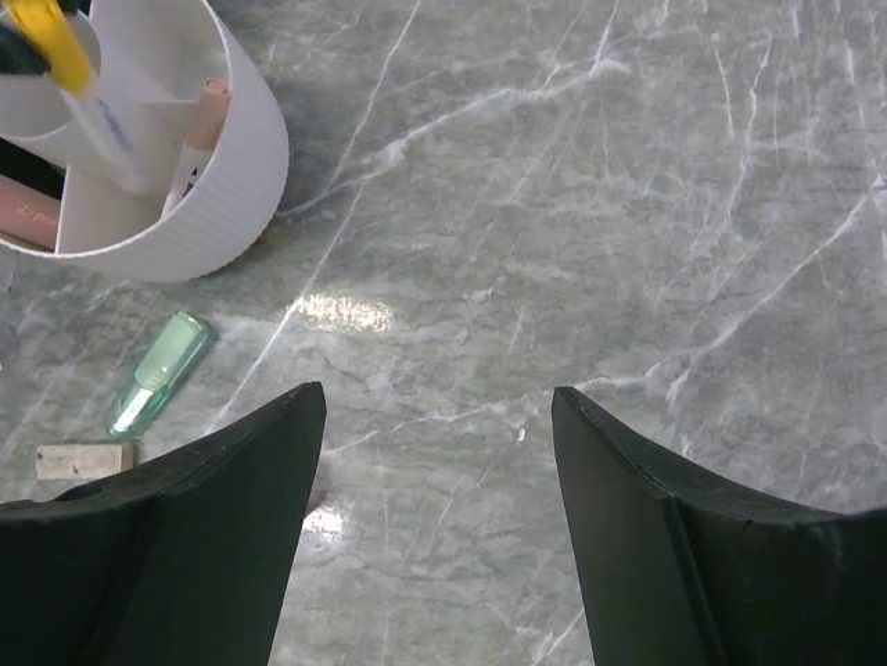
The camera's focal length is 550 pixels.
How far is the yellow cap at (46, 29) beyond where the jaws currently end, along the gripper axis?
2.8 inches along the approach axis.
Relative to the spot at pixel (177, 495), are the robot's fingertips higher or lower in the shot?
In the shot, the robot's fingertips appear higher than the spot at pixel (177, 495).
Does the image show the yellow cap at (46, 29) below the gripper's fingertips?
No.
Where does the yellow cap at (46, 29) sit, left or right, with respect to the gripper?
Left, that's it.
